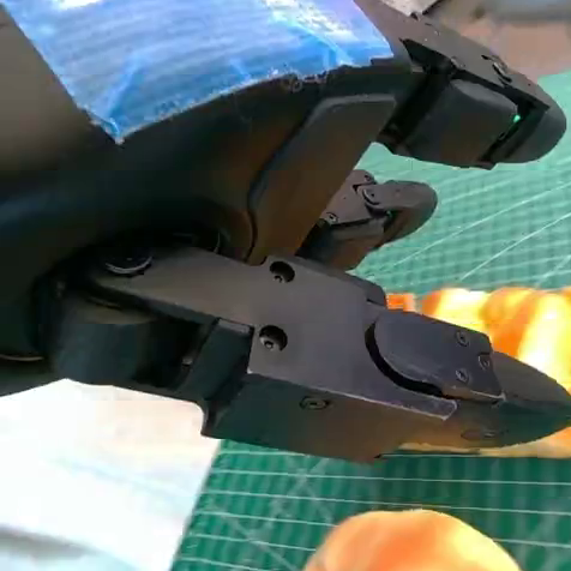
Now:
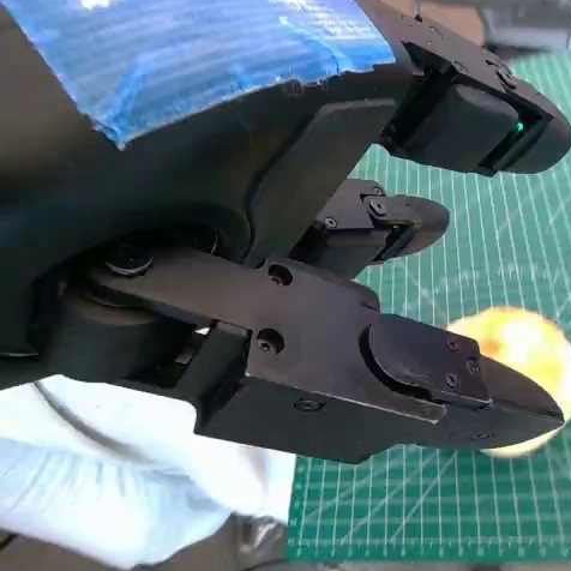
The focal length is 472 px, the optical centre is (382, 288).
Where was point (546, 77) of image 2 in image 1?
out of view
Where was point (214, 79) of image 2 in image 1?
moved
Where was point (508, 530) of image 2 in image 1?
out of view
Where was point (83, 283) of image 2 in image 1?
on the gripper
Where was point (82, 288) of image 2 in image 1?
on the gripper
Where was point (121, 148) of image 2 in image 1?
on the gripper
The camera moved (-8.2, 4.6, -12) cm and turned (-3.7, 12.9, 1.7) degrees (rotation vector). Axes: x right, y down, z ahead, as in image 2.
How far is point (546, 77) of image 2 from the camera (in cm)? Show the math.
In image 1: out of view, so can't triangulate
Depth ≈ 42.9 cm
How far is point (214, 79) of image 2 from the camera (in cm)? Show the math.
In image 1: it moved, so can't triangulate
Depth ≈ 5.5 cm
